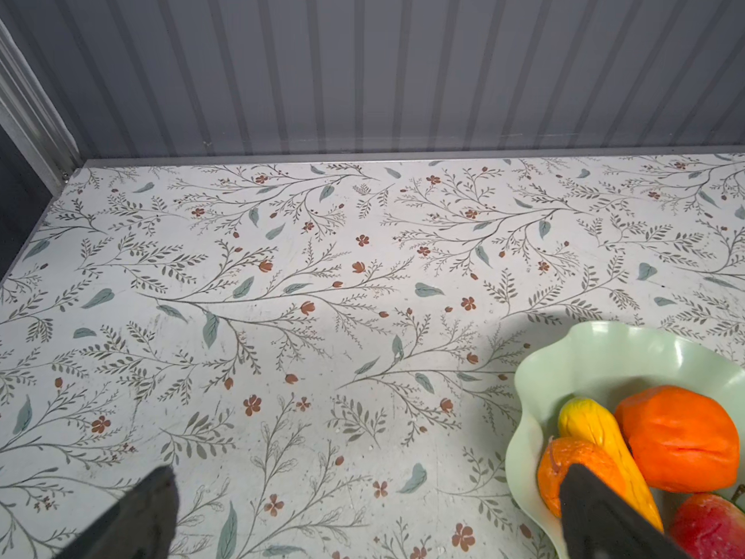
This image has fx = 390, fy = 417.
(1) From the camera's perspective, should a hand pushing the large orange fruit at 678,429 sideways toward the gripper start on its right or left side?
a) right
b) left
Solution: a
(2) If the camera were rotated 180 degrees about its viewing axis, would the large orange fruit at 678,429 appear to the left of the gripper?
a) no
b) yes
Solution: b
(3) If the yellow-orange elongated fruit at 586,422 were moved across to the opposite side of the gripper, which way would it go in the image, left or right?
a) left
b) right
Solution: a
